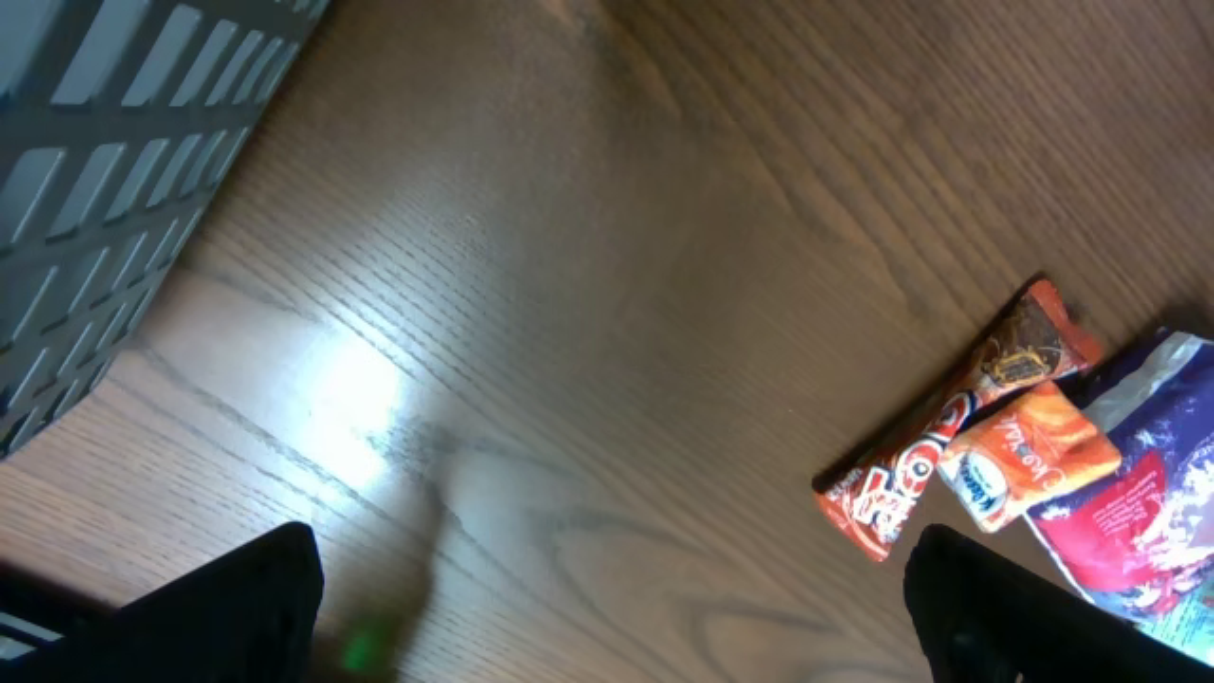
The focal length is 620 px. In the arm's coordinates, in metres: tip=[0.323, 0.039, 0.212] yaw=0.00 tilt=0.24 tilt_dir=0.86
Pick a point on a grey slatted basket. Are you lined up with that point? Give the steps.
Grey slatted basket: at (141, 78)
Where the gripper would land: (539, 288)
Gap right in the image ≈ -0.094 m
Gap up in the image ≈ 0.077 m
Image right, in the arm's axes = (cos(yaw), sin(yaw)) = (cos(0.00), sin(0.00)) = (1.000, 0.000)
Image up, in the arm's axes = (-sin(yaw), cos(yaw)) = (0.000, 1.000)
Move = gap right × image right + gap up × image up = -0.094 × (1.000, 0.000) + 0.077 × (0.000, 1.000) = (-0.094, 0.077) m
New position = tip + move = (0.323, 0.039) + (-0.094, 0.077) = (0.229, 0.116) m
Length of the move = √((-0.094)² + 0.077²) = 0.122 m
Lined up (within 0.02 m)? 0.122 ≥ 0.02, so no
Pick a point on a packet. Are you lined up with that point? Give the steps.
Packet: at (1034, 350)
Where the gripper would land: (539, 288)
Gap right in the image ≈ 0.258 m
Gap up in the image ≈ -0.031 m
Image right, in the arm's axes = (cos(yaw), sin(yaw)) = (cos(0.00), sin(0.00)) = (1.000, 0.000)
Image up, in the arm's axes = (-sin(yaw), cos(yaw)) = (0.000, 1.000)
Move = gap right × image right + gap up × image up = 0.258 × (1.000, 0.000) + (-0.031) × (0.000, 1.000) = (0.258, -0.031) m
New position = tip + move = (0.323, 0.039) + (0.258, -0.031) = (0.581, 0.008) m
Length of the move = √(0.258² + (-0.031)²) = 0.260 m
Lined up (within 0.02 m)? 0.260 ≥ 0.02, so no
